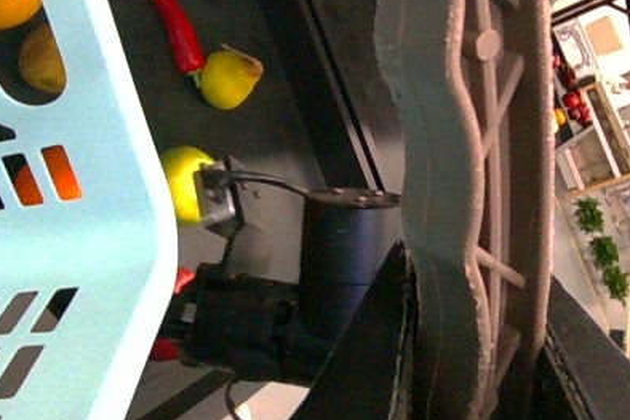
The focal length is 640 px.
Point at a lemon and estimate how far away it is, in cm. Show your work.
Pixel: (229, 79)
Endpoints: (217, 106), (240, 51)
Size in pixels = √((240 − 217)² + (106 − 51)²) = 60 px
Physical size ≈ 7.0 cm
Distance = focal length × physical size / size in pixels = 640 × 7.0 / 60 = 74.7 cm
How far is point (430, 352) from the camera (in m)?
0.075
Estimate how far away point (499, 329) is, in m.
0.075
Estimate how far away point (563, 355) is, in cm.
6.9
